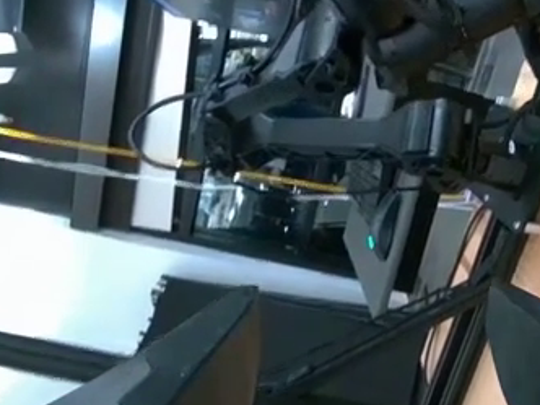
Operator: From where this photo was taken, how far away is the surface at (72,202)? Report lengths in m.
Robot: 3.76 meters
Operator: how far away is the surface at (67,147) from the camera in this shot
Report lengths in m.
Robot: 3.63 meters
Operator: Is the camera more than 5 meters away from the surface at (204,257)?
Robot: no
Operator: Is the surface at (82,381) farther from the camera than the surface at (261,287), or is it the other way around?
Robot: the surface at (261,287)
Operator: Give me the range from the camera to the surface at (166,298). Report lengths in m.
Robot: 3.70 meters
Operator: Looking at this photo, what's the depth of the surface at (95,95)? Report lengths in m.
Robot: 3.58 meters
